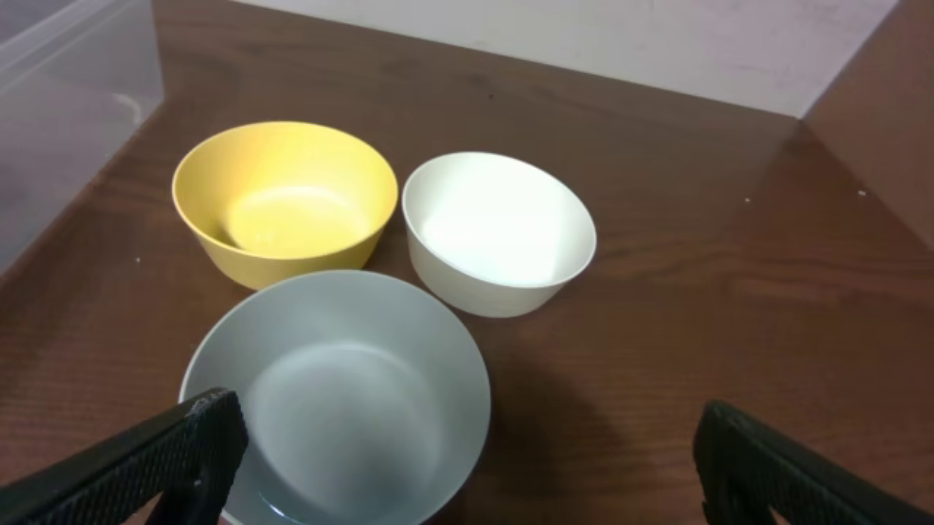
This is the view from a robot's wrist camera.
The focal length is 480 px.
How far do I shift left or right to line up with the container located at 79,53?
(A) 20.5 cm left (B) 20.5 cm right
(A) 20.5 cm left
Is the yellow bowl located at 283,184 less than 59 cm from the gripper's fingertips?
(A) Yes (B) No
(A) Yes
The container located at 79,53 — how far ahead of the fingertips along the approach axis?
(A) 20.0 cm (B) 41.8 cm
(A) 20.0 cm
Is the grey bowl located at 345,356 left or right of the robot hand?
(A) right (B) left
(B) left
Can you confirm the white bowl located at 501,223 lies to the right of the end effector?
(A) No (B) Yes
(B) Yes
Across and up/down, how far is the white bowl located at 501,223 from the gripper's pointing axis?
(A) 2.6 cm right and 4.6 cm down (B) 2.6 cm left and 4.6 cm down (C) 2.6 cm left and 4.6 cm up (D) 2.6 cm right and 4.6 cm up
(A) 2.6 cm right and 4.6 cm down
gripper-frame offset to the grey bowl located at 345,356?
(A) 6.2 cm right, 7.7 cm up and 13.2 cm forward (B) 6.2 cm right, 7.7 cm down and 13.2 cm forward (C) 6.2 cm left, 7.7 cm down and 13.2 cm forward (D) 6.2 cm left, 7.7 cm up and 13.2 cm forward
(C) 6.2 cm left, 7.7 cm down and 13.2 cm forward
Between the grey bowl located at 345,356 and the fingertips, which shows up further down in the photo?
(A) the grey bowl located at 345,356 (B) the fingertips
(B) the fingertips
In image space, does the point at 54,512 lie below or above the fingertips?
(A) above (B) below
(B) below
